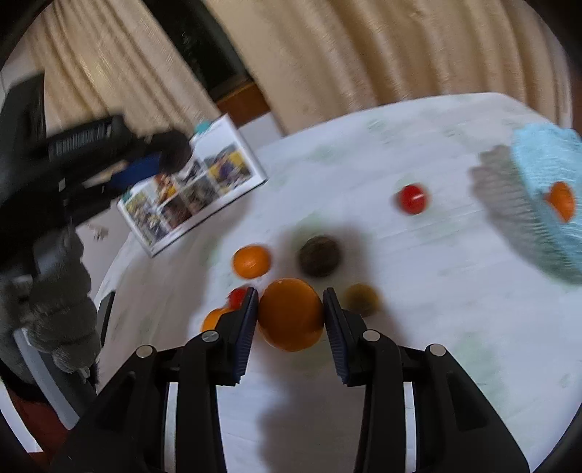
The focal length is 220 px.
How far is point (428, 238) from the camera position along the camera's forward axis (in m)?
0.166

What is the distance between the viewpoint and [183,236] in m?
0.399

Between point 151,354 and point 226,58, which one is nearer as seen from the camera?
point 151,354

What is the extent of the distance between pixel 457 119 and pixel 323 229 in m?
0.311

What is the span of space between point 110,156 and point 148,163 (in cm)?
7.2

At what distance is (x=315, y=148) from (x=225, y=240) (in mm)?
229

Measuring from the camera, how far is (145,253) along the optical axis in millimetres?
451

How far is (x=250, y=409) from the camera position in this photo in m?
0.134

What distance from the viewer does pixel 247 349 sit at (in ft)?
0.276

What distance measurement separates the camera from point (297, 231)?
253 millimetres

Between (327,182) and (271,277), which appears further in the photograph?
(327,182)

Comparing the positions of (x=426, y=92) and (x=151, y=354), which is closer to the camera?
(x=151, y=354)

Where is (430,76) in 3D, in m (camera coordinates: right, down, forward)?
(0.397, -0.455, 0.406)

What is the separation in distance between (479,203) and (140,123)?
81.4 centimetres

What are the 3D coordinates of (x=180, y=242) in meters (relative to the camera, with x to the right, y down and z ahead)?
(-0.203, 0.006, 0.387)

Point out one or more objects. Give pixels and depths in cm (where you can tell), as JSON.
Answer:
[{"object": "large orange", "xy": [290, 318], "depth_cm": 10.5}, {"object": "basket", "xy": [542, 163]}]

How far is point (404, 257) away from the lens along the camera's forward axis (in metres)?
0.167

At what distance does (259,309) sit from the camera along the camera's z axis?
0.375ft
